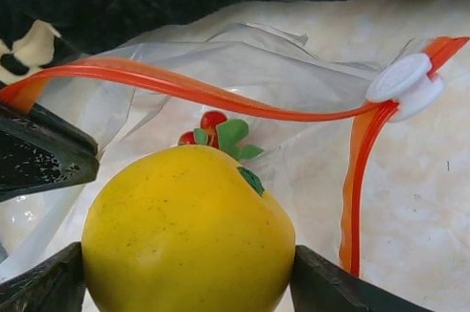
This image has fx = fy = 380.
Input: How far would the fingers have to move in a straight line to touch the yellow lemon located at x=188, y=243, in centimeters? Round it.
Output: Around 4 cm, I'd say.
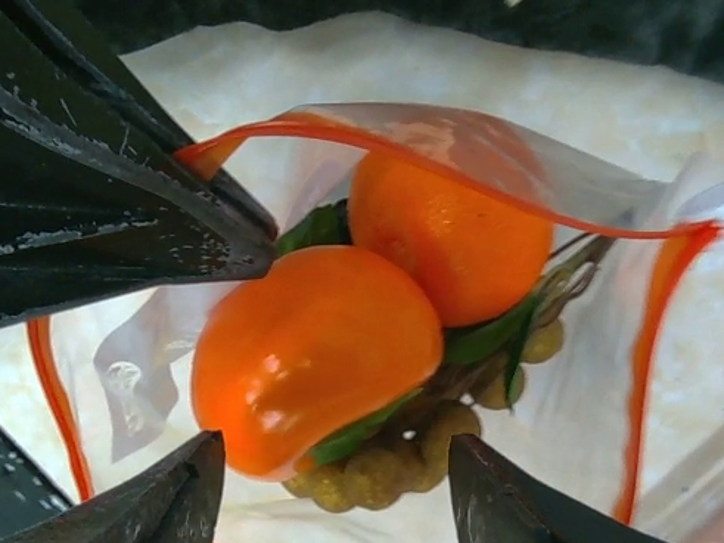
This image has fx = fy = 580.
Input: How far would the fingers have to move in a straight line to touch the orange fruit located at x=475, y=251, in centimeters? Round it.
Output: Around 8 cm, I'd say.
